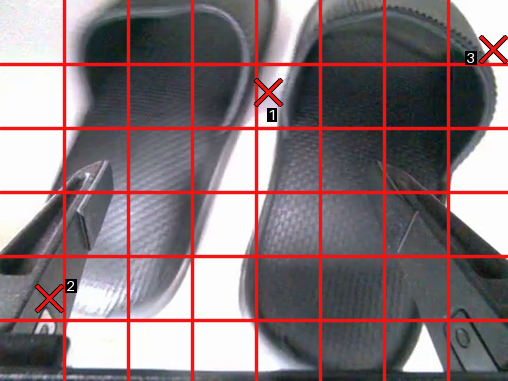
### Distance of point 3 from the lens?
0.251m

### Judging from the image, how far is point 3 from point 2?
0.300m

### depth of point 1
0.236m

